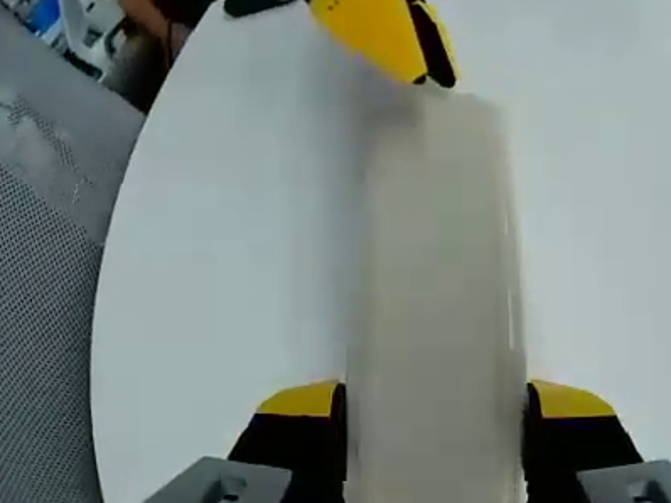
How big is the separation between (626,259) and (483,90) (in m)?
0.123

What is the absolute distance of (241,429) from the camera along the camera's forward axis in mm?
151

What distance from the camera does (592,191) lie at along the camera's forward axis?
13.5 cm

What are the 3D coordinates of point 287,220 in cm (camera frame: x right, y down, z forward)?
(-2.5, -1.6, 18.3)

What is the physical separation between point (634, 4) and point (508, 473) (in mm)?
357

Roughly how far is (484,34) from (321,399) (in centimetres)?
23.6

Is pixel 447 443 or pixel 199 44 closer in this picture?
pixel 447 443

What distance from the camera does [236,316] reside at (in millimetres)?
173

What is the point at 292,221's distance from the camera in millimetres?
182

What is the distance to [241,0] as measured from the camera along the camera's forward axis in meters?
0.293

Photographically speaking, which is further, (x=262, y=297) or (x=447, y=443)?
(x=262, y=297)

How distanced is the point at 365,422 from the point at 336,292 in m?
0.073

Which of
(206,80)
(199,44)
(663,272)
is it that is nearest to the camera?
(663,272)

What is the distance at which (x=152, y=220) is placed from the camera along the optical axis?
22.2cm

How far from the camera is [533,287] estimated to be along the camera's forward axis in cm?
13.1

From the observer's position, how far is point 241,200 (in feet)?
0.653

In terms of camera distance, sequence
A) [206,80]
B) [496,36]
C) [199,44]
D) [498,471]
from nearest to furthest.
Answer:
1. [498,471]
2. [496,36]
3. [206,80]
4. [199,44]

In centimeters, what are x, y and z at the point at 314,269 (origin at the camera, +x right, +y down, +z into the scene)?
(-1.0, 0.8, 16.8)

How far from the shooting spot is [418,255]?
0.349 feet

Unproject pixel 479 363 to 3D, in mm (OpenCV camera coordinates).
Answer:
(39, 32, 90)

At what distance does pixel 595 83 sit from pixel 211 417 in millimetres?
285

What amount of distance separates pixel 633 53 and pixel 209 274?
0.309 metres

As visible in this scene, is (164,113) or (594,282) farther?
(164,113)
